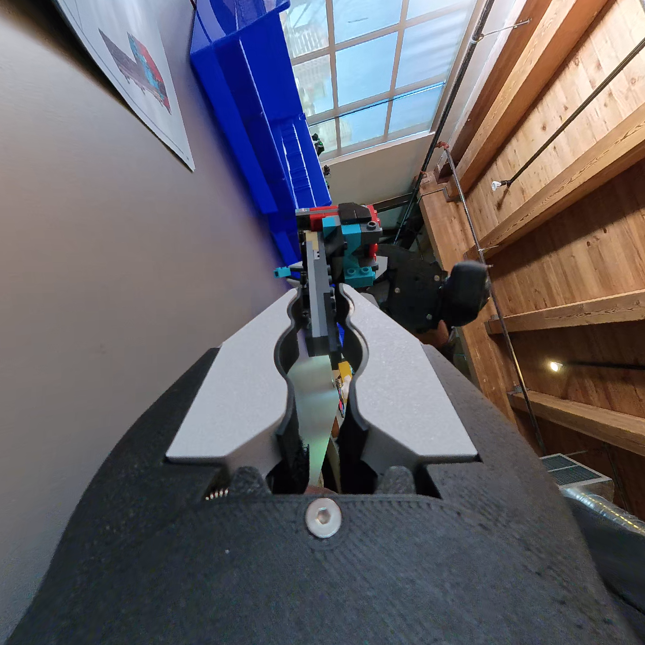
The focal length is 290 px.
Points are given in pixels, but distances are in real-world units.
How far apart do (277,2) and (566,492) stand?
3.781m

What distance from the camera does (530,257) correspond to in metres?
3.779

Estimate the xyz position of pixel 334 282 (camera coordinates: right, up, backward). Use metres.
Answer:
(0.007, 0.023, -0.165)

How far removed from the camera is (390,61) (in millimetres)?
3052

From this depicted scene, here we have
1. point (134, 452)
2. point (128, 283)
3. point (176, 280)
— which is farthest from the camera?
point (176, 280)

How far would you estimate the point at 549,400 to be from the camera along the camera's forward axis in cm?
388.3

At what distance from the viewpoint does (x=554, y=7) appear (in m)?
2.305

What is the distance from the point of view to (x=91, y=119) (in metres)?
0.120

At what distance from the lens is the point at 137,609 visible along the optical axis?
41 millimetres

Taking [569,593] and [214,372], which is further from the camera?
[214,372]

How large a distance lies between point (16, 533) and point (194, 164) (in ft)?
0.742

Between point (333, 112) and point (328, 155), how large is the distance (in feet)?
2.355

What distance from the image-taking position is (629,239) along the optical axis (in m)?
2.502

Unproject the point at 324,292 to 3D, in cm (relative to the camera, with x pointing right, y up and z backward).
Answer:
(0.1, 1.4, -13.6)

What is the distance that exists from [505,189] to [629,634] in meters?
4.941

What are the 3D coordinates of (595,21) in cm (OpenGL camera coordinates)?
(217.6, 240.2, -231.5)

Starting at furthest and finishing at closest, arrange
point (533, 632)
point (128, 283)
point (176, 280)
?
point (176, 280)
point (128, 283)
point (533, 632)

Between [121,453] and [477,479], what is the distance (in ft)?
0.248

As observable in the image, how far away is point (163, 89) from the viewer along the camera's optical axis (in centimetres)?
19.8

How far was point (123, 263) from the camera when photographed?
11.7cm

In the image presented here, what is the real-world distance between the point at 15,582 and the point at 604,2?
156.08 inches

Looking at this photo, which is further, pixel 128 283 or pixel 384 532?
pixel 128 283

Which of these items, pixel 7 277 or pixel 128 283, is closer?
pixel 7 277
